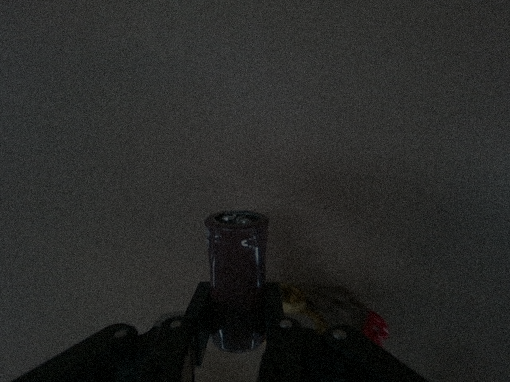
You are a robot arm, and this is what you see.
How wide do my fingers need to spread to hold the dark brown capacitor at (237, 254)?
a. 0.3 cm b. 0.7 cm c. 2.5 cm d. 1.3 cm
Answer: c
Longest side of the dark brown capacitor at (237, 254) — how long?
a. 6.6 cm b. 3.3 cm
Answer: a
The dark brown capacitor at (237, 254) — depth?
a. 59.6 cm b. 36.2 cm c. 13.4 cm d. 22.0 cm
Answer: c
